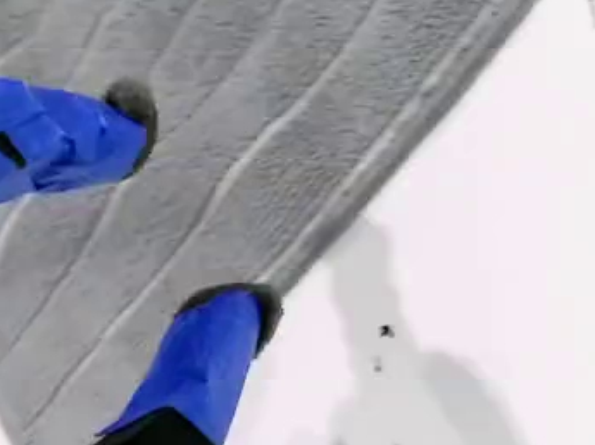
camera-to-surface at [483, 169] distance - 18 centimeters
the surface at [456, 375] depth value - 18 centimeters
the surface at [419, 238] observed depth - 18 centimeters
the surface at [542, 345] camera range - 17 centimeters
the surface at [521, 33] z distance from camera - 17 centimeters
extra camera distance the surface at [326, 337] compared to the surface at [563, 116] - 3 centimeters
